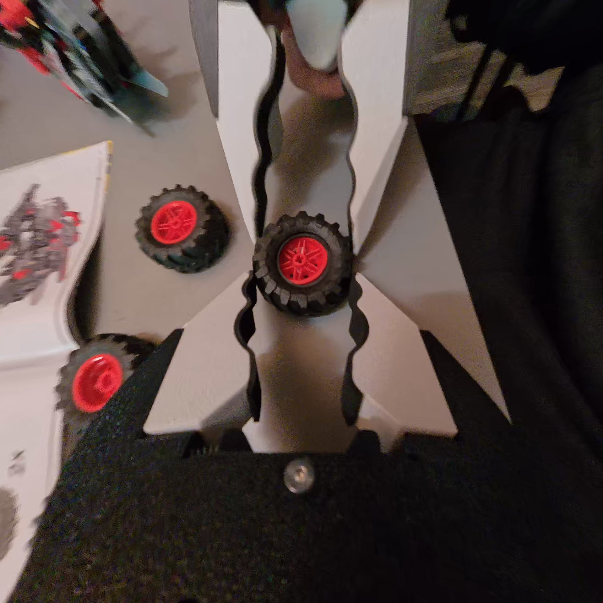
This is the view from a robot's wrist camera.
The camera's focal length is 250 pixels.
**Question:** the depth at the open instruction booklet at pixel (42, 261) (cm)?
**Answer:** 19.2 centimetres from the camera.

**Question:** Work out how far the point at (564, 122) is from the camera's viewpoint. I need it in cm.
**Answer:** The camera is 17.5 centimetres from the point at (564, 122).

**Question:** Which of these is closer to the viewer: the grey table at pixel (147, 293) or the point at (271, 238)?
**Answer:** the point at (271, 238)

**Question:** Give me the depth of the red hub at pixel (301, 261). I need it in cm.
**Answer:** 14.0 centimetres.

**Question:** Work out how far the point at (17, 244) is from the camera's viewpoint. I need it in cm.
**Answer:** It's about 20.9 centimetres away.

